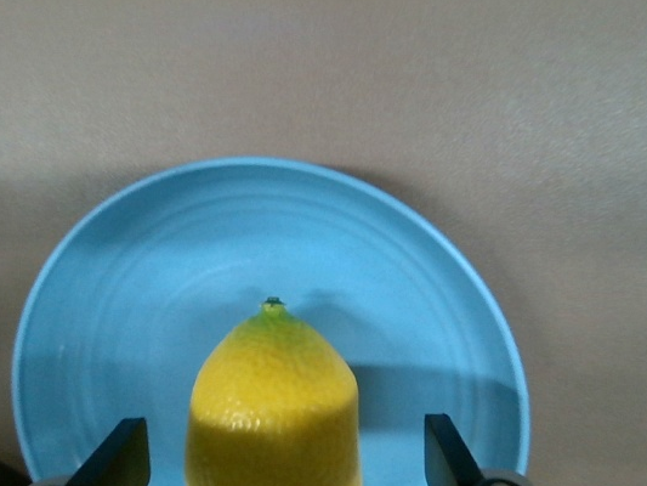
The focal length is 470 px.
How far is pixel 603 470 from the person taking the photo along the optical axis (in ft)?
0.605

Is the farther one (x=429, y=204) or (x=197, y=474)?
(x=429, y=204)

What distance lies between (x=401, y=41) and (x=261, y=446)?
0.473 ft

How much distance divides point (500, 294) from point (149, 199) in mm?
135

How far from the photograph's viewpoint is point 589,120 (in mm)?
167

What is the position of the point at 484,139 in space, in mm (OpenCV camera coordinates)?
(59, -38, 173)

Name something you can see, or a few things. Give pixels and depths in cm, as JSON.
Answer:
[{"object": "lemon", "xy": [273, 427], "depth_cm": 13.4}]

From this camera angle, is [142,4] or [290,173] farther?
[142,4]

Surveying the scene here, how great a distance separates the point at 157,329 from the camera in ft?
0.615

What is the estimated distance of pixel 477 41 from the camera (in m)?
0.168

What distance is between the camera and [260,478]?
0.429ft

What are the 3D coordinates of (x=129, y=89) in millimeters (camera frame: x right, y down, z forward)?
(-77, -61, 186)

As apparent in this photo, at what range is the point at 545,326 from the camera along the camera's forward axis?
0.589ft

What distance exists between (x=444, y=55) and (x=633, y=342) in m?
0.128

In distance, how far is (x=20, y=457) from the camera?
21.7cm

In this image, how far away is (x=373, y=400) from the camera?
0.182 m
